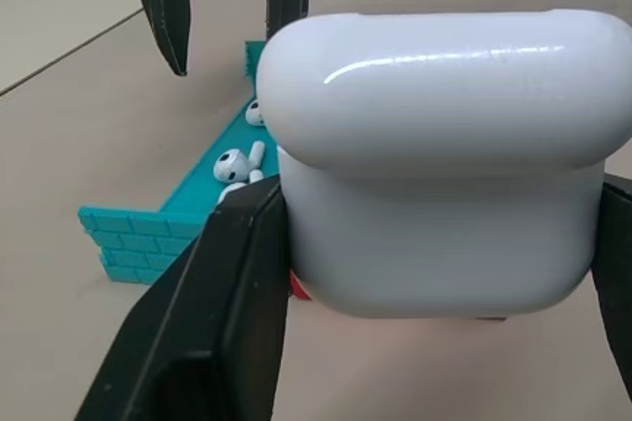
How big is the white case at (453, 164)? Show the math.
True size ≈ 4.5 cm
Opposite edges: (280, 168), (604, 161)
Size in pixels = √((604 − 280)² + (168 − 161)²) = 324 px
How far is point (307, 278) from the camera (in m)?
0.091
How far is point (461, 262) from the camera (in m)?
0.087
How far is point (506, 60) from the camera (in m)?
0.069
